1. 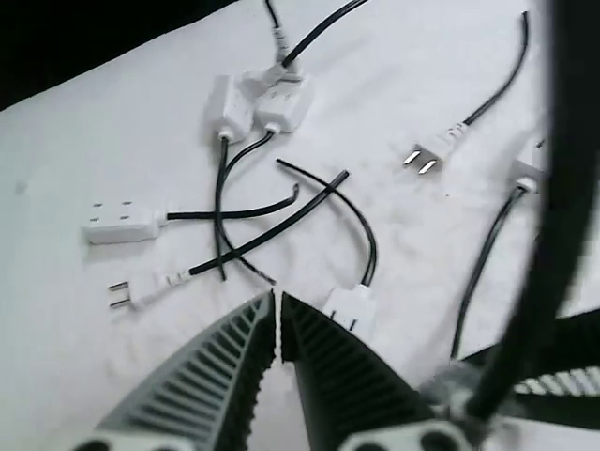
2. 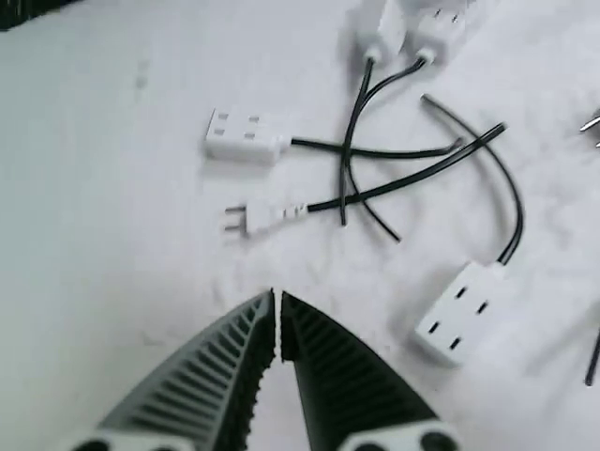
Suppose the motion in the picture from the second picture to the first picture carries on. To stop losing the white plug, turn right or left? Left
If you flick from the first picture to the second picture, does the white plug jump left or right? Right
